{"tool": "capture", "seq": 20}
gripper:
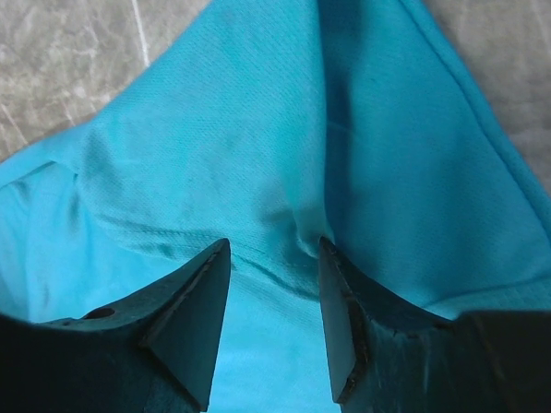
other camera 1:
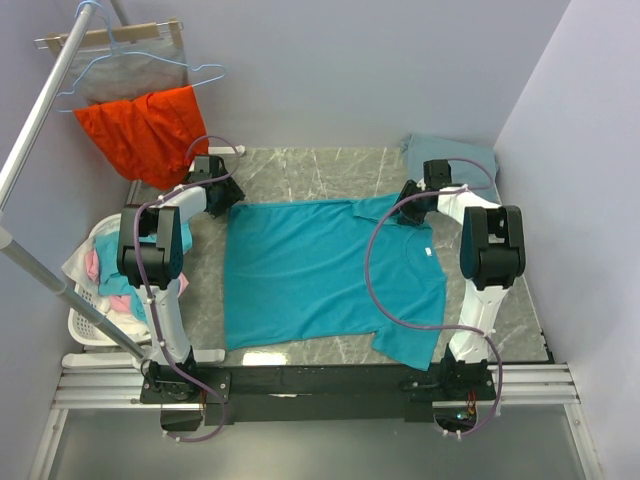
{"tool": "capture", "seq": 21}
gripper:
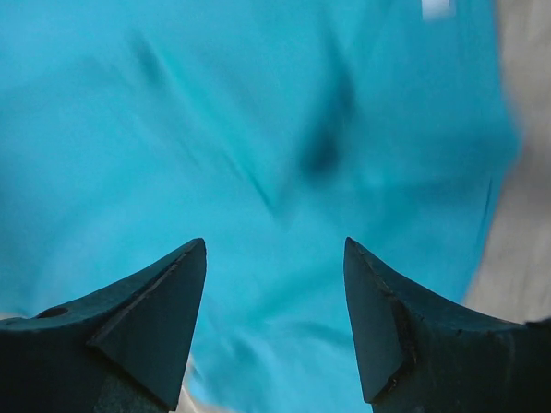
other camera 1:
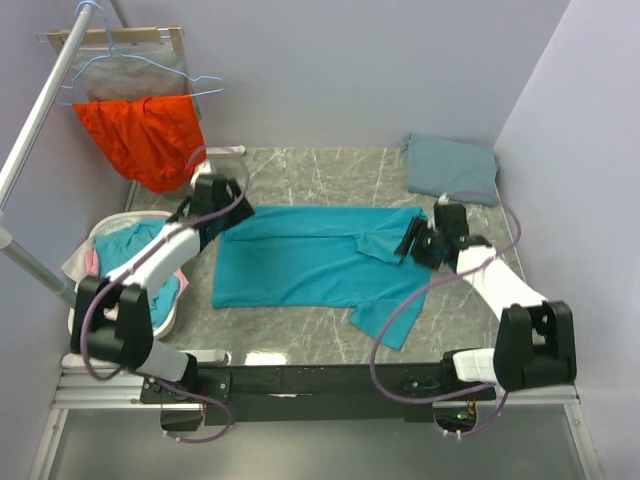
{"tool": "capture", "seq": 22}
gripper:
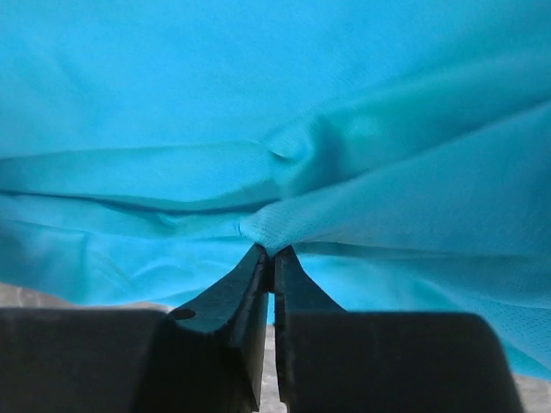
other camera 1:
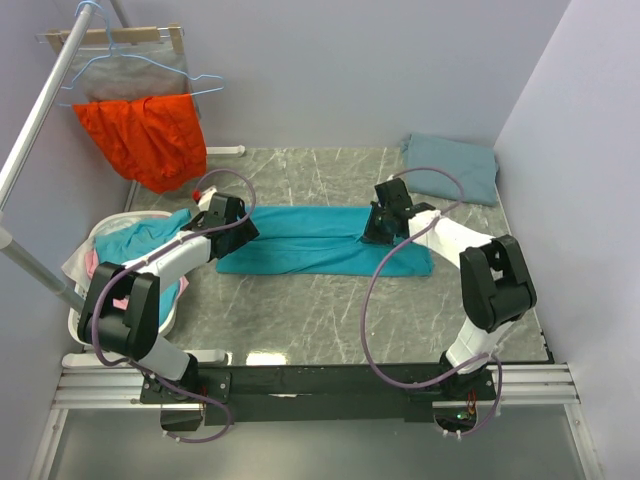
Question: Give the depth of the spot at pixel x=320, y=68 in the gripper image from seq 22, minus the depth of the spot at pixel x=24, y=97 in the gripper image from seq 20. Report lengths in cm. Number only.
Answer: -6

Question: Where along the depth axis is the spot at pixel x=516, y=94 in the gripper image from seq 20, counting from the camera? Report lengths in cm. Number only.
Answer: 9

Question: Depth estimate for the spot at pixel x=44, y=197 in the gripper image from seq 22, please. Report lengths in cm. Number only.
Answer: 27

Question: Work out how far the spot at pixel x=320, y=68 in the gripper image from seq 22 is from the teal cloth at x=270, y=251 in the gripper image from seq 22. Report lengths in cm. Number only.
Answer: 9

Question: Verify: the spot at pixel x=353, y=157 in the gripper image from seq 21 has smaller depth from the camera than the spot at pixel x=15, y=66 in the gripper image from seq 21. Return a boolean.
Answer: true

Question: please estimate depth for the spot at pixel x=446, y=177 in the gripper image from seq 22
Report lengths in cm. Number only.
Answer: 14

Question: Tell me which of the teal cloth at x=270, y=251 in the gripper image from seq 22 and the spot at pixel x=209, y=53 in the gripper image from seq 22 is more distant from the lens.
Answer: spot at pixel x=209, y=53 in the gripper image from seq 22

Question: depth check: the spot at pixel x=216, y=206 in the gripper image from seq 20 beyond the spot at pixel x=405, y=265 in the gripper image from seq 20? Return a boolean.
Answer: true

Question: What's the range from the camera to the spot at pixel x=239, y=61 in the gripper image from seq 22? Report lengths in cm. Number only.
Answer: 17

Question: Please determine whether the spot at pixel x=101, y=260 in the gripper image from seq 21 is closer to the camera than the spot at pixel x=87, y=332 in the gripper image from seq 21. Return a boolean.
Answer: false

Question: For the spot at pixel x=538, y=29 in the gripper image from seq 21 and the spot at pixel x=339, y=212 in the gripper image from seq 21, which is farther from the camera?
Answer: spot at pixel x=339, y=212 in the gripper image from seq 21

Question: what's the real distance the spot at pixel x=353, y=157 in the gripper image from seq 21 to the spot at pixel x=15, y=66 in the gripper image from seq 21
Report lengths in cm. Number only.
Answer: 27

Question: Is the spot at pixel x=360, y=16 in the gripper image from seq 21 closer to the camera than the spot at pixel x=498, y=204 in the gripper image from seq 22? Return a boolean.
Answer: false

